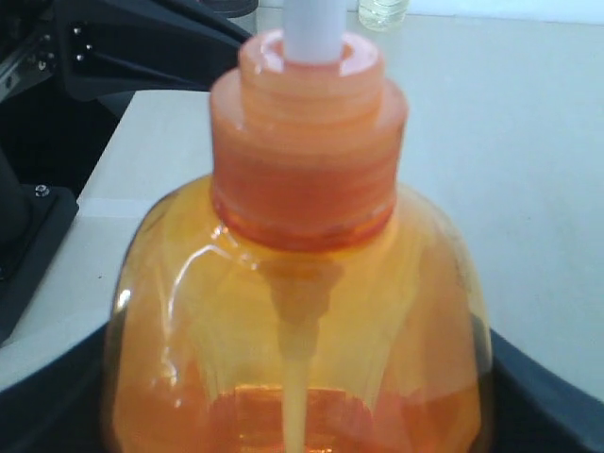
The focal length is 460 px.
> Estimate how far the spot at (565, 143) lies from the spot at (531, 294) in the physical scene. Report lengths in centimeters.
19.5
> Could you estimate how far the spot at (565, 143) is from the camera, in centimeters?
45.0
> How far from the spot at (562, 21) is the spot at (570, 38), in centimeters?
5.1
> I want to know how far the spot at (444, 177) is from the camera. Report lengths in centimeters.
40.9
